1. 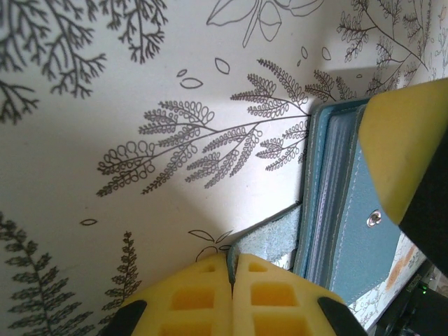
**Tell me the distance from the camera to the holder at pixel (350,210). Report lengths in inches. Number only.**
4.3

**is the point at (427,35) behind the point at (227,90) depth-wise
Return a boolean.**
true

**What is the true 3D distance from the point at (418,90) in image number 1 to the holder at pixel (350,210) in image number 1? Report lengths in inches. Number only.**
2.3

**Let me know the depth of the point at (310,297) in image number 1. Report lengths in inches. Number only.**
2.5

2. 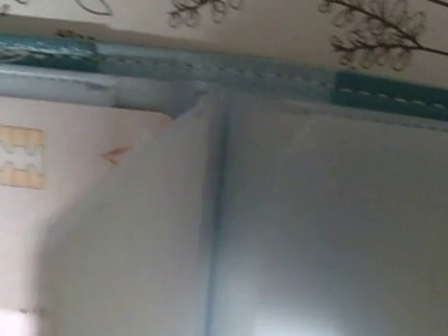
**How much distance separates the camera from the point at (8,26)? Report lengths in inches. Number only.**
3.9

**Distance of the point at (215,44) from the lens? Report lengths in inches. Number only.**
3.9

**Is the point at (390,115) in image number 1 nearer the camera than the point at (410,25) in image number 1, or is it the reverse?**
point at (390,115) in image number 1

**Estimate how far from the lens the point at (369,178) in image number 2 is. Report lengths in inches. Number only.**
4.0

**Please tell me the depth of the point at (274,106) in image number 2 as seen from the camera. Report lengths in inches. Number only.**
3.9

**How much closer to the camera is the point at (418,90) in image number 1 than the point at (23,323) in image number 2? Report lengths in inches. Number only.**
1.9

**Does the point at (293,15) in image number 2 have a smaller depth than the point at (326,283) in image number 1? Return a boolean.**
true

